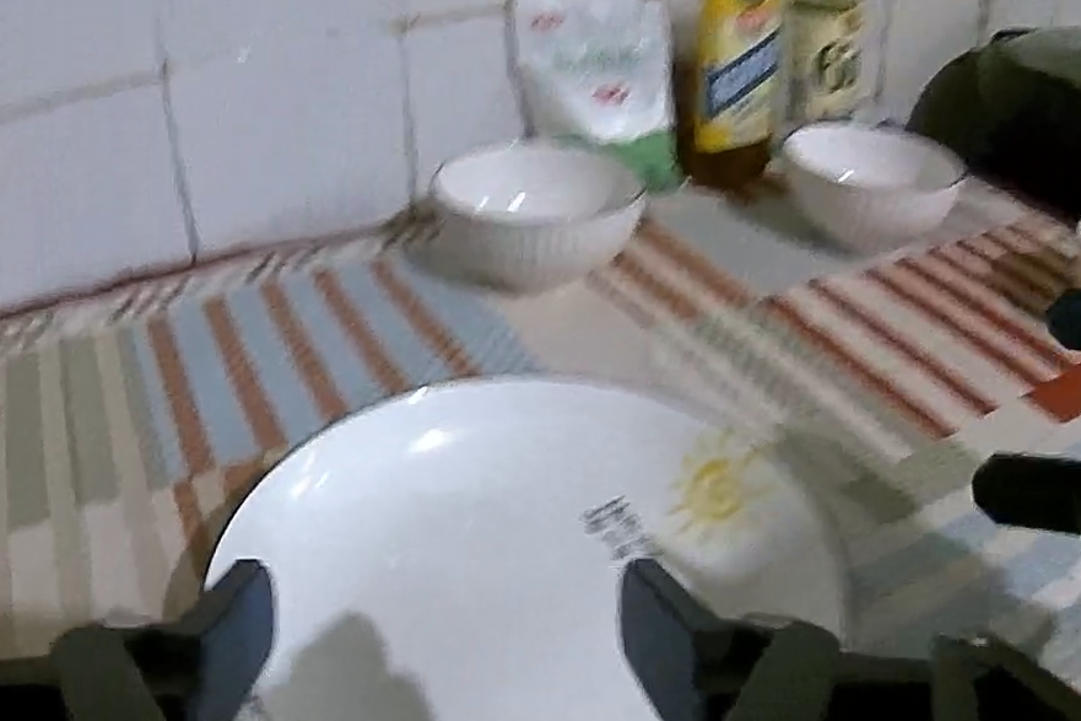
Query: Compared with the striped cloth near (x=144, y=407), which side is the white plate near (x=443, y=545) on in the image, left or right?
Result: right
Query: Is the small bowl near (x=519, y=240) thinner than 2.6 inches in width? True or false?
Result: false
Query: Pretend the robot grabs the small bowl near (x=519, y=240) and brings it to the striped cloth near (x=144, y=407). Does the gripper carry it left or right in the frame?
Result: left
